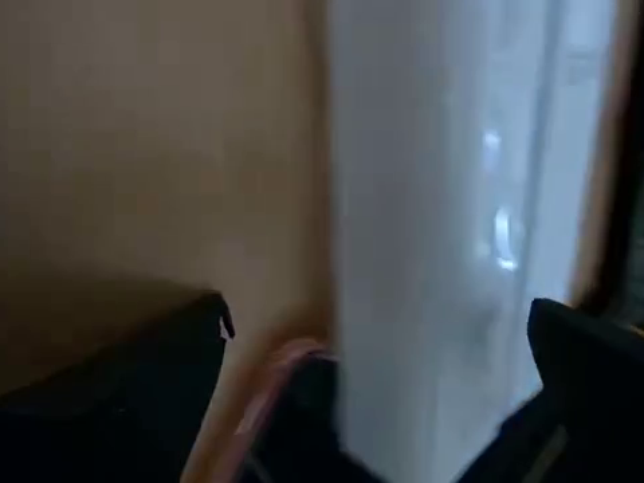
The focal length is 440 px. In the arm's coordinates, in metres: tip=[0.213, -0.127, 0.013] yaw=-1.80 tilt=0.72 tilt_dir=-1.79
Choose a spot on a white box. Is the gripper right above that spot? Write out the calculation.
White box: pixel (451, 201)
Going straight down, the gripper lands at: (310, 284)
Gap right in the image: about 0.014 m
Gap up in the image: about 0.030 m
Image right, in the arm's axes = (cos(yaw), sin(yaw)) = (cos(-1.80), sin(-1.80)) = (-0.227, -0.974)
Image up, in the arm's axes = (-sin(yaw), cos(yaw)) = (0.974, -0.227)
Move = gap right * image right + gap up * image up = 0.014 * (-0.227, -0.974) + 0.030 * (0.974, -0.227) = (0.026, -0.020) m
Target = tip + move = (0.213, -0.127) + (0.026, -0.020) = (0.239, -0.147) m
Length of the move = sqrt(0.026^2 + (-0.020)^2) = 0.033 m
Lined up (within 0.02 m)? 0.033 >= 0.02, so no
